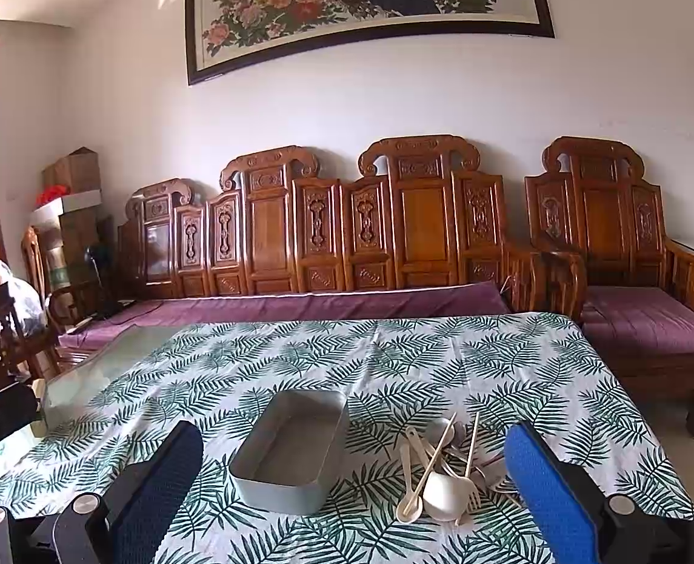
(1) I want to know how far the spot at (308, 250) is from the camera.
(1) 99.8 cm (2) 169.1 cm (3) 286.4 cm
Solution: 2
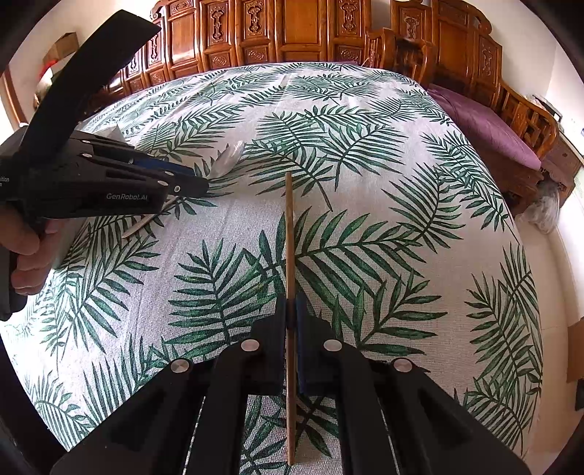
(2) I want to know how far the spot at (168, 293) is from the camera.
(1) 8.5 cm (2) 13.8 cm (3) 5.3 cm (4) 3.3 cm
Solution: 2
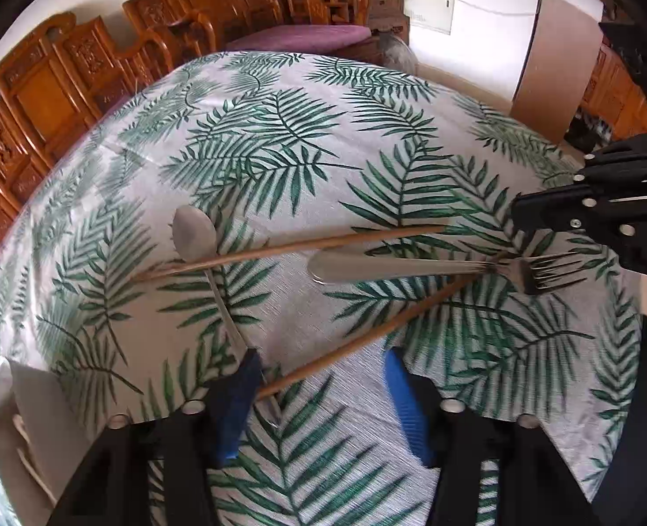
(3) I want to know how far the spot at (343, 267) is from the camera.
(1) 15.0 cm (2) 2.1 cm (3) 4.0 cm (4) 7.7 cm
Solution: 1
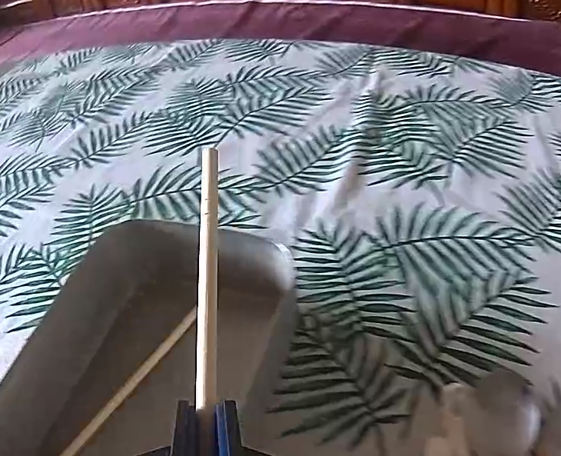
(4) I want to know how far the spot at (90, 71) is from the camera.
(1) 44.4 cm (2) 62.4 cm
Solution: 2
